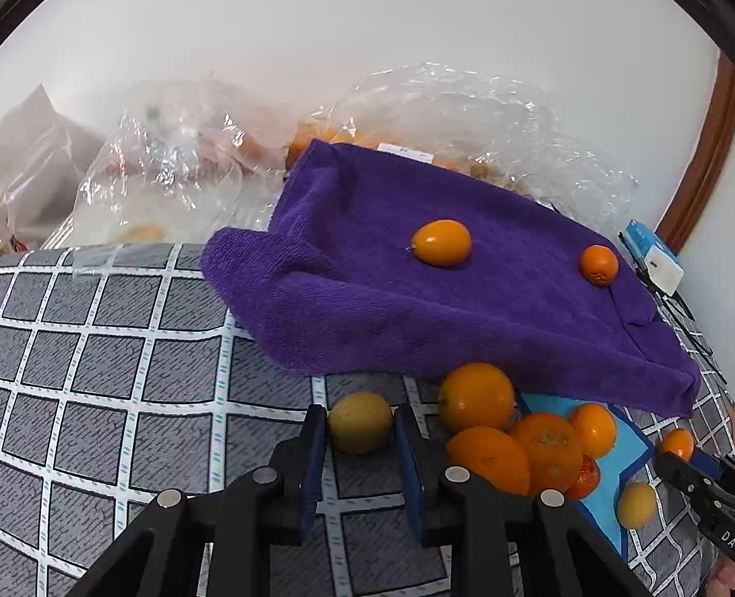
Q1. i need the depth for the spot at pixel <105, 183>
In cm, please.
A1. The spot at pixel <105, 183> sits about 16.2 centimetres away.

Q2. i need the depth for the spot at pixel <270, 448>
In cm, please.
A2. The spot at pixel <270, 448> sits about 10.8 centimetres away.

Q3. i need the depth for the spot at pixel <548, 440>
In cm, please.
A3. The spot at pixel <548, 440> sits about 10.5 centimetres away.

